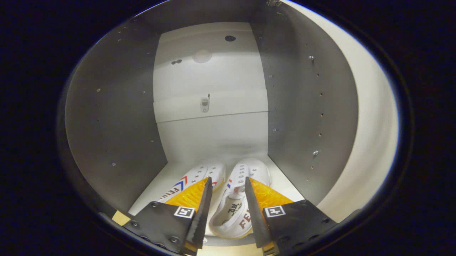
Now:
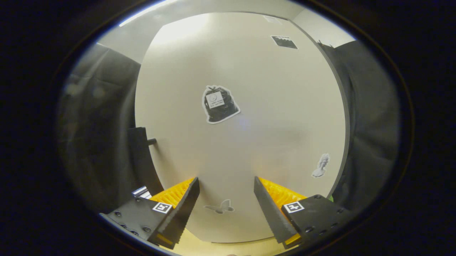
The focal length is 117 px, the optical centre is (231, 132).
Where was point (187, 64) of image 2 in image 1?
out of view
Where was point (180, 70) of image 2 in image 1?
out of view
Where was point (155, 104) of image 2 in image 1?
out of view
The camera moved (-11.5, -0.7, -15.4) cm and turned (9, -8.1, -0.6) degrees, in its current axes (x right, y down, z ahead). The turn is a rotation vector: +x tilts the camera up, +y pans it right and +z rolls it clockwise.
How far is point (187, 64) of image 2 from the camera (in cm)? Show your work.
Match in image 1: out of view, so can't triangulate
Estimated depth ≈ 14.5 cm
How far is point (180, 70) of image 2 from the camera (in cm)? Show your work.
Match in image 1: out of view, so can't triangulate
Estimated depth ≈ 14.7 cm
